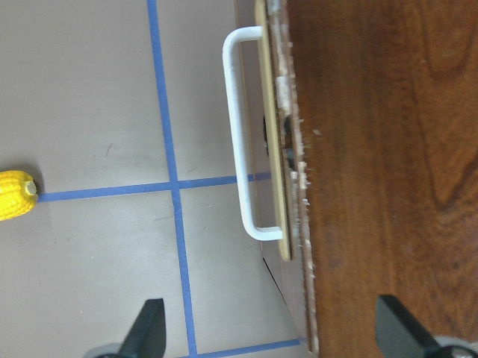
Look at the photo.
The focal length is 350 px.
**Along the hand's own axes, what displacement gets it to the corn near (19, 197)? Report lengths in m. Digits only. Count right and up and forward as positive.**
[-0.241, +0.019, +0.198]

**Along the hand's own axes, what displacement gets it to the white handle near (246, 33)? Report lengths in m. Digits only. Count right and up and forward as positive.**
[-0.008, +0.154, +0.107]

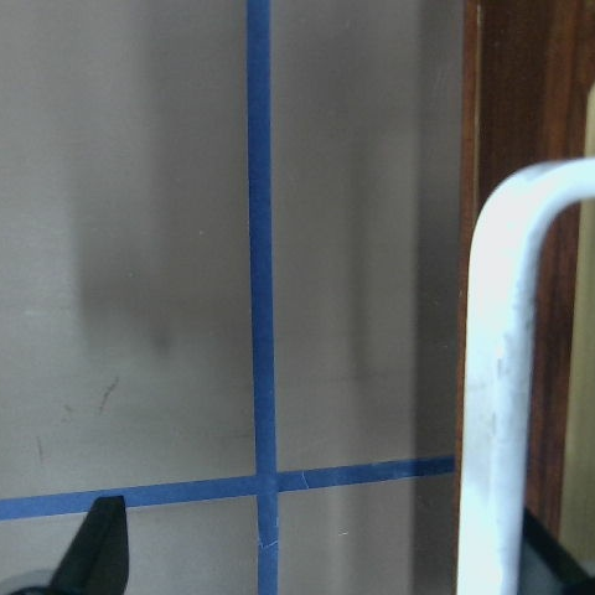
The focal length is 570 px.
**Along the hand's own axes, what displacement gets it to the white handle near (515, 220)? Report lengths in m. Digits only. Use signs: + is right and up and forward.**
[+0.046, +0.078, -0.025]

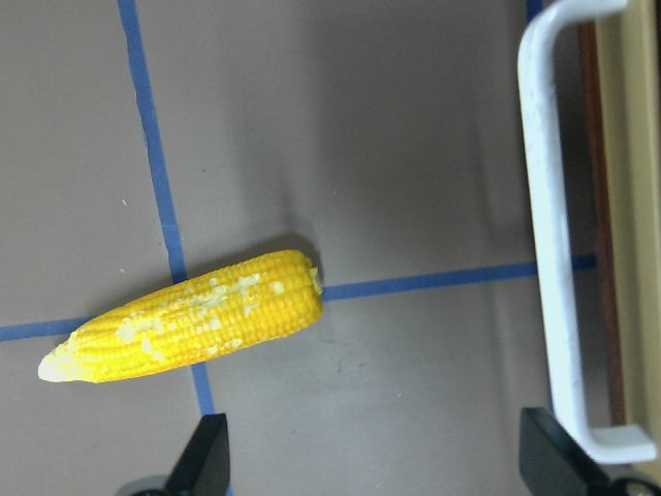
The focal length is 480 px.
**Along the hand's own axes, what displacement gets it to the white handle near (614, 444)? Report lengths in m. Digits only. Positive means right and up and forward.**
[+0.099, -0.023, +0.026]

